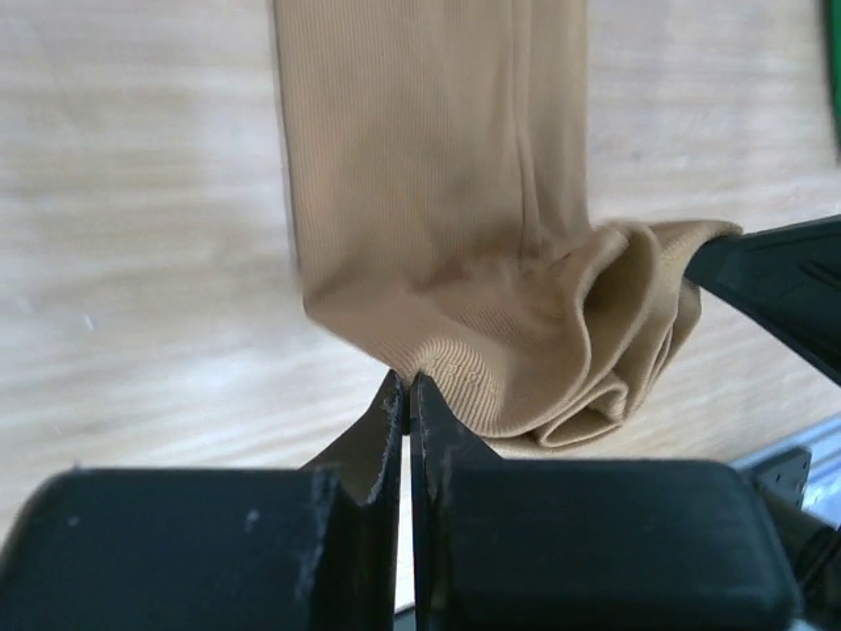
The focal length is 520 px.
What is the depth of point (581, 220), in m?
0.278
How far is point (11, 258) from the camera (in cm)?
17.4
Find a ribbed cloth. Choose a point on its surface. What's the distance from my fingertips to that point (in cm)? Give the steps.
Where the fingertips would meet: at (410, 381), depth ~ 14.9 cm
Ribbed cloth: at (454, 257), depth ~ 24.7 cm
Forward = object depth - fingertip depth = 24.7 - 14.9 = 9.8 cm
Right of the fingertips ~ 1.9 cm
Down from the fingertips ~ -4.7 cm
Total distance = sqrt(forward**2 + right**2 + down**2) = sqrt(9.8**2 + 1.9**2 + (-4.7)**2) = 11.0 cm
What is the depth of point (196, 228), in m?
0.197
